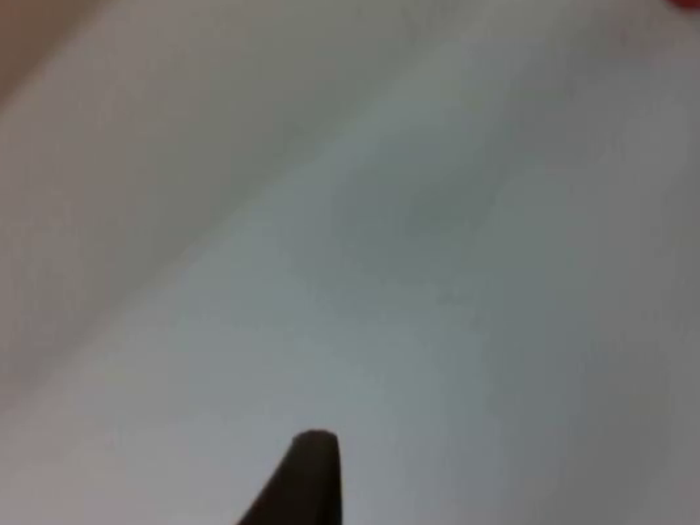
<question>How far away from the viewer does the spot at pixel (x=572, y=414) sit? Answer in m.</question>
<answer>0.328</answer>
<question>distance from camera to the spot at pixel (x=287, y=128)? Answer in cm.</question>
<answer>33.0</answer>
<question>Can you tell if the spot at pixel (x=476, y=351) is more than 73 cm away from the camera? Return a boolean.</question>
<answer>False</answer>
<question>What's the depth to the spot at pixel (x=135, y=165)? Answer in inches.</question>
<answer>13.0</answer>
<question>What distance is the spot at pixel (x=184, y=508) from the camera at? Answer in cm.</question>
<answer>32.9</answer>
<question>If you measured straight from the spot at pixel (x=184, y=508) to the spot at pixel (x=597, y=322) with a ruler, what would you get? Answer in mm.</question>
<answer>186</answer>
